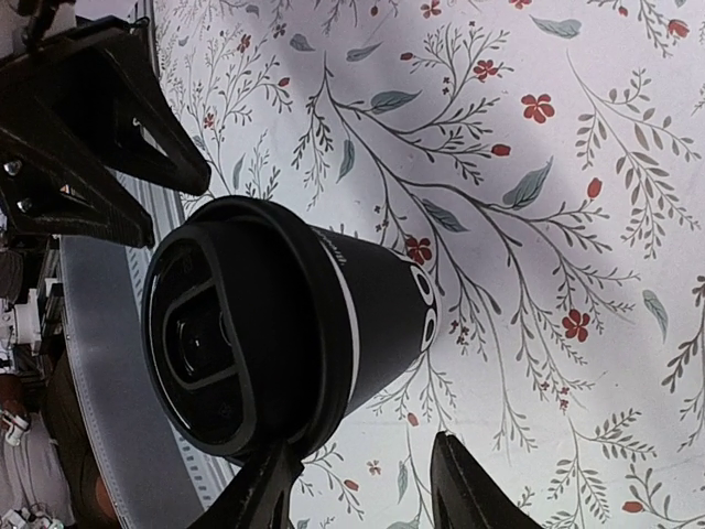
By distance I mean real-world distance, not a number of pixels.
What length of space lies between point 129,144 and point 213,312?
0.329 ft

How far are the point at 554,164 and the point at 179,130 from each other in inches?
6.40

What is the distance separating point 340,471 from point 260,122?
9.98 inches

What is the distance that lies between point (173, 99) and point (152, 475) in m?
0.46

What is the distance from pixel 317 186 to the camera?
0.23m

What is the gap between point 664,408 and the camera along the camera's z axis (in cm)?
12.0

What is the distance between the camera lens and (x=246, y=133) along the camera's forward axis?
0.902 ft

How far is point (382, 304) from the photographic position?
4.91 inches

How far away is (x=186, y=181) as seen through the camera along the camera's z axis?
139 mm

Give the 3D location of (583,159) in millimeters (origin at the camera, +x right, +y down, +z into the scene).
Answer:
(105, -47, 146)

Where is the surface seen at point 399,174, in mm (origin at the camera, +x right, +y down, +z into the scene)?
(25, -48, 201)

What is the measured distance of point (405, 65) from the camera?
0.649 feet

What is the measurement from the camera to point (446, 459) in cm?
8.2

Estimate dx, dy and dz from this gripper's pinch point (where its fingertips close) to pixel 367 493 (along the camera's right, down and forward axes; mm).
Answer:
(7, 94, 114)

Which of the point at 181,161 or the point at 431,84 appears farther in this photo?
the point at 431,84

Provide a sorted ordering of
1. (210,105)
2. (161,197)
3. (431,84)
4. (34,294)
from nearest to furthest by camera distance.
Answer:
(431,84) < (210,105) < (161,197) < (34,294)

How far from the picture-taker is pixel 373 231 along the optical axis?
0.684ft

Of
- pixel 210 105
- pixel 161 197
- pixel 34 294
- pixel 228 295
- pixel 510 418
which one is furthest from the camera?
pixel 34 294

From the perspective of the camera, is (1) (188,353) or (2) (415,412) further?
(2) (415,412)

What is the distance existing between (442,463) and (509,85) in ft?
0.56

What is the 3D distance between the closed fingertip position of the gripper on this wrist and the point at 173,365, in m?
0.07

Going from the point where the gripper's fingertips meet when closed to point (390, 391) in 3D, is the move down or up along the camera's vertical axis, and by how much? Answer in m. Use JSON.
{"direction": "down", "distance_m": 0.020}

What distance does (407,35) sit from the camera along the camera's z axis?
0.20 m

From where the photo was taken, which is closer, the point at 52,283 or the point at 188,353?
the point at 188,353

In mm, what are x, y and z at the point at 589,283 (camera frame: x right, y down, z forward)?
(105, 10, 145)

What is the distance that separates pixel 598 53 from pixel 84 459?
3.831 ft

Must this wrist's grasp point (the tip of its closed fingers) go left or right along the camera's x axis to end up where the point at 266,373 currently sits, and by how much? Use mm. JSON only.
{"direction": "left", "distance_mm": 23}
